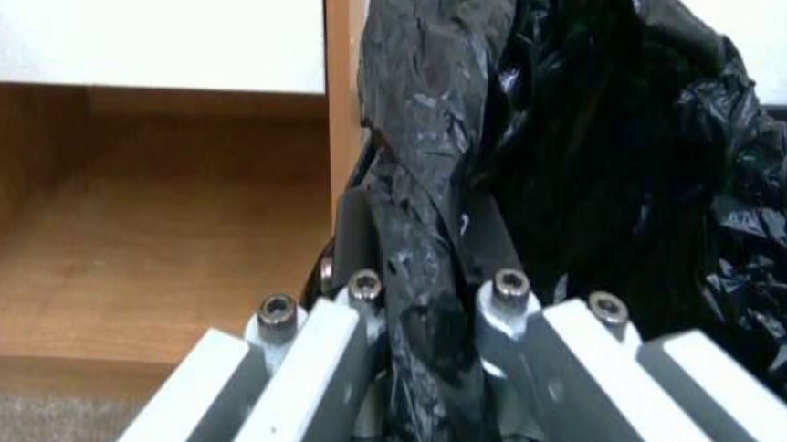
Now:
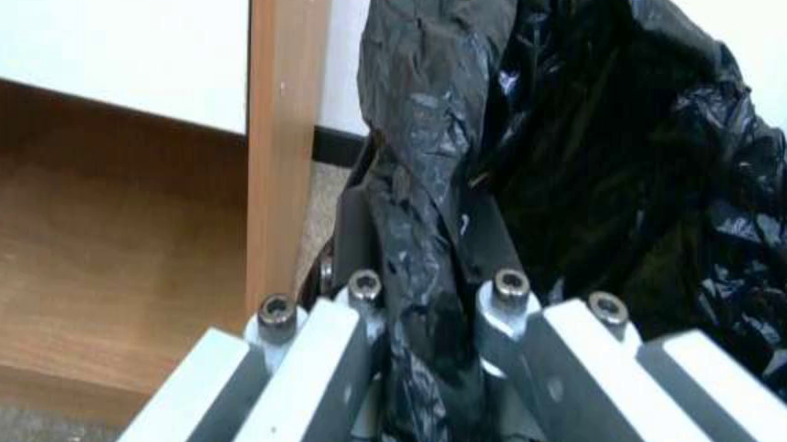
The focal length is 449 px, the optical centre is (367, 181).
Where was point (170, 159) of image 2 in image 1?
[229, 149]
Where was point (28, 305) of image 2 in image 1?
[125, 304]
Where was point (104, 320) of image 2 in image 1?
[195, 308]
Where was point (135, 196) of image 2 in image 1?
[203, 189]
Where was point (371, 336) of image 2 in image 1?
moved
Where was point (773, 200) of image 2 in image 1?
moved
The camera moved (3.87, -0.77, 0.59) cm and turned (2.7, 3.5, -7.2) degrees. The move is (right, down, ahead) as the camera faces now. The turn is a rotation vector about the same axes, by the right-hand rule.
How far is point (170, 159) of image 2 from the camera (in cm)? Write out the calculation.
Same point in image 1: (229, 149)
Lens distortion: small
Corrected for the turn = (229, 149) rotated by (-2.7, -3.5, 7.2) degrees = (203, 151)
Parallax in x = 203 − 170 = 33 px
Pixels from centre = 203 − 367 = -164 px
Depth = (focal length × move right − pixels from centre × move ahead) / parallax = (449 × 3.87 − (-164) × 0.59) / 33 = (1737.63 − (-96.76)) / 33 = 1834.39 / 33 = 55.6 cm
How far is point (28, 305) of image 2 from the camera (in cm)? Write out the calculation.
Same point in image 1: (125, 304)
Lens distortion: small, but non-square pixels can throw off triangulation
Depth by eye ≈ 39.8 cm
